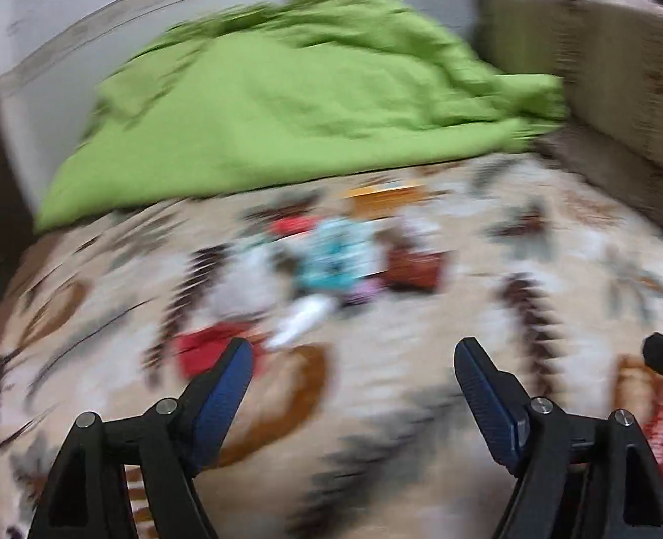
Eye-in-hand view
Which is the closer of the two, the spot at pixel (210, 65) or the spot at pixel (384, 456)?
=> The spot at pixel (384, 456).
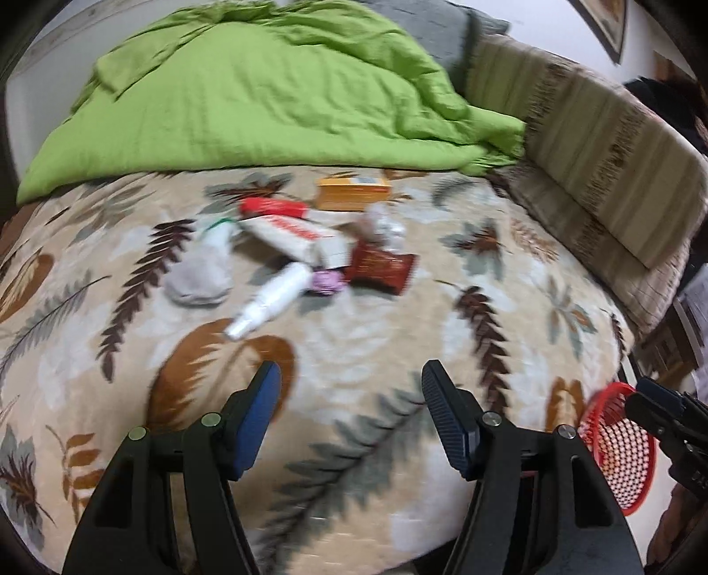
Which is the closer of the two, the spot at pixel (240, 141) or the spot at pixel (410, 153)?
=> The spot at pixel (240, 141).
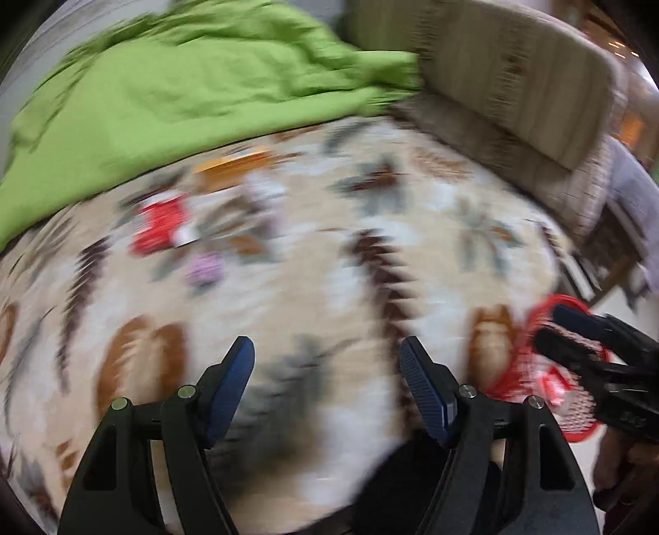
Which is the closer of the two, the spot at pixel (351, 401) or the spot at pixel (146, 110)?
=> The spot at pixel (351, 401).
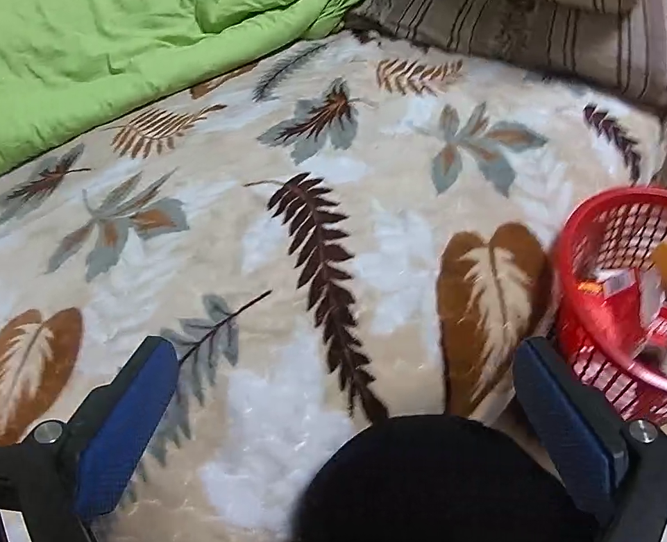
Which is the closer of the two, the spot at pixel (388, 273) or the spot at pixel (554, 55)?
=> The spot at pixel (388, 273).
